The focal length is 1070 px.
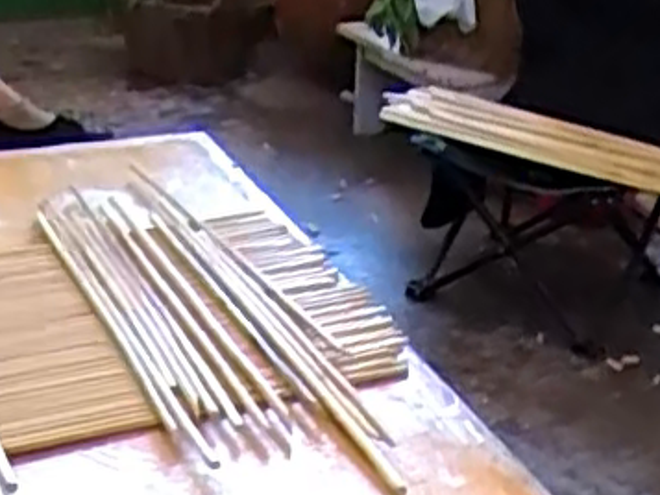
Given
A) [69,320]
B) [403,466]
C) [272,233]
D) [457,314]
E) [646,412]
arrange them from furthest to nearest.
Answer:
[457,314]
[646,412]
[272,233]
[69,320]
[403,466]

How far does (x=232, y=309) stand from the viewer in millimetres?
1044

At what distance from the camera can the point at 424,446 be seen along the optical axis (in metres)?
0.84

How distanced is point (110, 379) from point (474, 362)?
1.937 feet

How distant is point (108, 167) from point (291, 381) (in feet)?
1.58

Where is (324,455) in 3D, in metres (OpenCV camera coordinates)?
(-0.004, 0.160, 0.818)

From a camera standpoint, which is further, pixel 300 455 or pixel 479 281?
pixel 479 281

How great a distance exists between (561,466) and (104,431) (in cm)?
53.4

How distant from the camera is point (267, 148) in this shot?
1.90m

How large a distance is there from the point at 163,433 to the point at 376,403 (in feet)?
0.58

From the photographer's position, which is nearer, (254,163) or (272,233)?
(272,233)

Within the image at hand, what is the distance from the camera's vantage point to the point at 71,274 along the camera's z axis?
3.594 ft

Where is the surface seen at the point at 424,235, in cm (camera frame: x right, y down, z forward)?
(13.5, -1.7, 152.7)

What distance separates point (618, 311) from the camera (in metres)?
1.37

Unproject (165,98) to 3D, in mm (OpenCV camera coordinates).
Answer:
(-321, -291, 2120)

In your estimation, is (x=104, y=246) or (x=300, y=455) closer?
(x=300, y=455)

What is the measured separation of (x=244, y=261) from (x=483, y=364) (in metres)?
0.40

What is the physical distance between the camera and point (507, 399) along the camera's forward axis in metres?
1.29

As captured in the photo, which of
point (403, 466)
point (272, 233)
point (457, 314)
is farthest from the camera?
point (457, 314)

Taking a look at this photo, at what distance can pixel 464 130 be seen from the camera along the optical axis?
1.38 metres

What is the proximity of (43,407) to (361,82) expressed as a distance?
1.09 metres

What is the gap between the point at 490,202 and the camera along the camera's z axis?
4.997 ft

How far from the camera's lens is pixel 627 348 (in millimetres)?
1331
